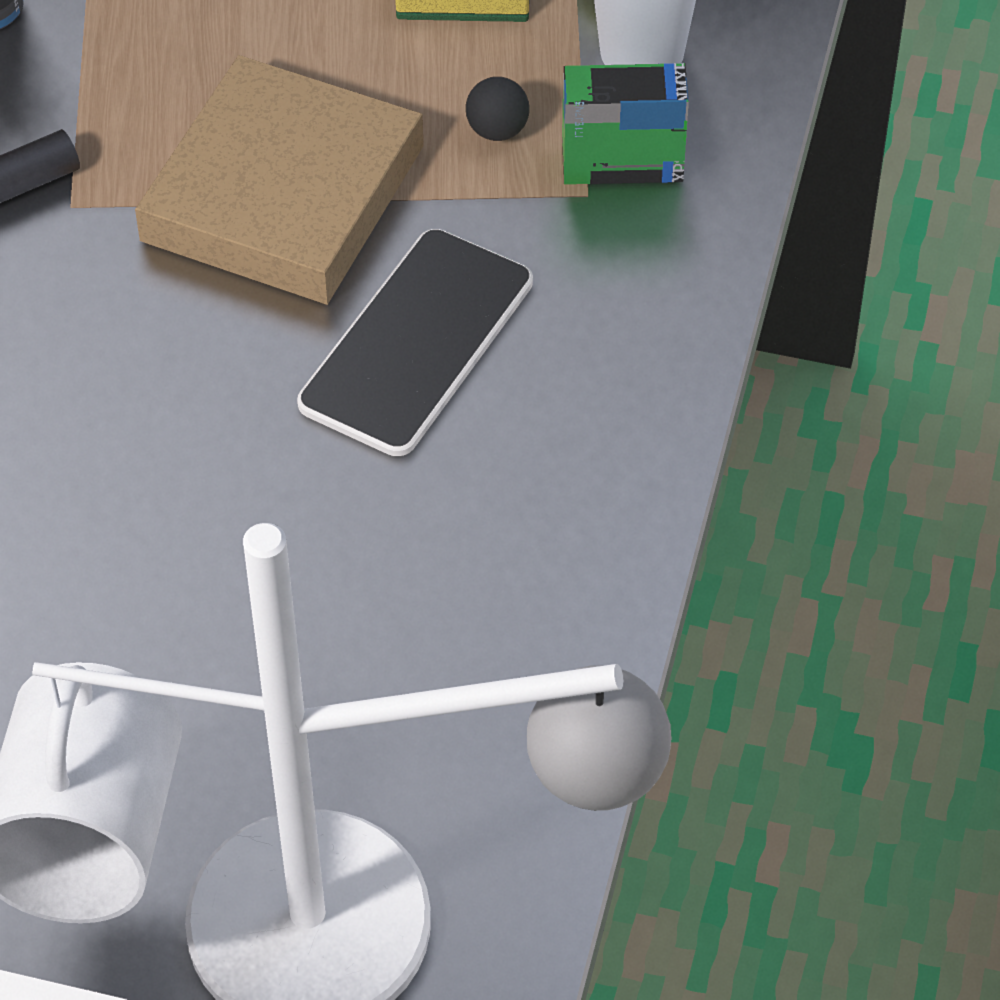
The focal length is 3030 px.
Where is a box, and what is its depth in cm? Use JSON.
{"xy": [281, 179], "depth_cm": 183.2}
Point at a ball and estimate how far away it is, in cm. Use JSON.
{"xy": [497, 108], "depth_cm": 186.0}
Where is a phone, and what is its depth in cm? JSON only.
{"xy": [415, 342], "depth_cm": 178.8}
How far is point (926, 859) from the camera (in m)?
2.625
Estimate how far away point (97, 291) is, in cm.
182.2
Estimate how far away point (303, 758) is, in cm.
142.5
